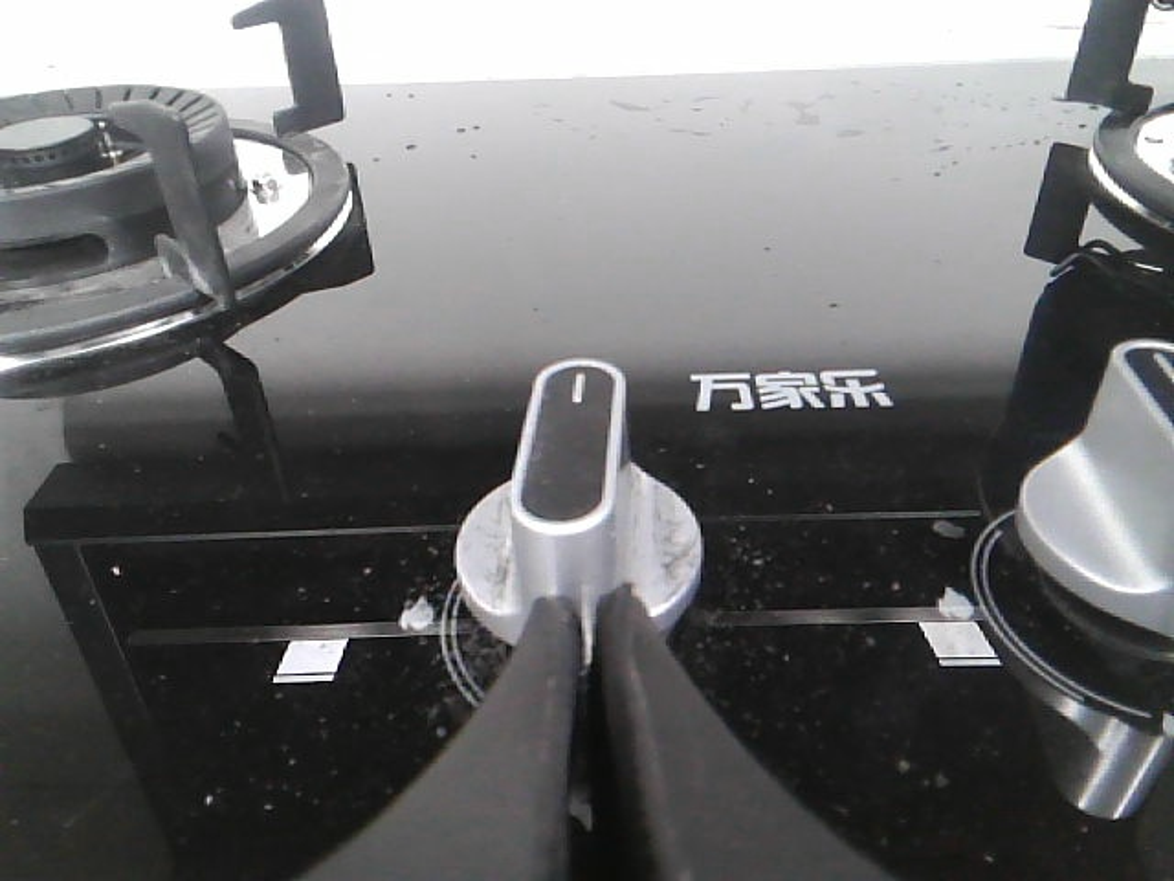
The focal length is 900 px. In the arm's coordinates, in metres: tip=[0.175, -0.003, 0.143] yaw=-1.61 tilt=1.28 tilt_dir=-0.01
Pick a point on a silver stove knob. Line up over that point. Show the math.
Silver stove knob: pixel (573, 485)
Where the gripper would land: (595, 811)
Error right in the image ≈ -0.001 m
Error up in the image ≈ 0.030 m
Image right, in the arm's axes = (cos(yaw), sin(yaw)) = (cos(-1.61), sin(-1.61)) = (-0.039, -0.999)
Image up, in the arm's axes = (-sin(yaw), cos(yaw)) = (0.999, -0.039)
Move = error right × image right + error up × image up = -0.001 × (-0.039, -0.999) + 0.030 × (0.999, -0.039) = (0.030, 0.000) m
Goal = tip + move = (0.175, -0.003) + (0.030, 0.000) = (0.205, -0.003) m
Distance to move = √(0.030² + 0.000²) = 0.030 m
Already lined up (within 0.02 m)? 0.030 ≥ 0.02, so no
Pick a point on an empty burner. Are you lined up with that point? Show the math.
Empty burner: pixel (129, 204)
Where the gripper would land: (595, 811)
Error right in the image ≈ -0.142 m
Error up in the image ≈ 0.189 m
Image right, in the arm's axes = (cos(yaw), sin(yaw)) = (cos(-1.61), sin(-1.61)) = (-0.039, -0.999)
Image up, in the arm's axes = (-sin(yaw), cos(yaw)) = (0.999, -0.039)
Move = error right × image right + error up × image up = -0.142 × (-0.039, -0.999) + 0.189 × (0.999, -0.039) = (0.194, 0.134) m
Goal = tip + move = (0.175, -0.003) + (0.194, 0.134) = (0.369, 0.131) m
Distance to move = √(0.194² + 0.134²) = 0.236 m
Lined up (within 0.02 m)? 0.236 ≥ 0.02, so no
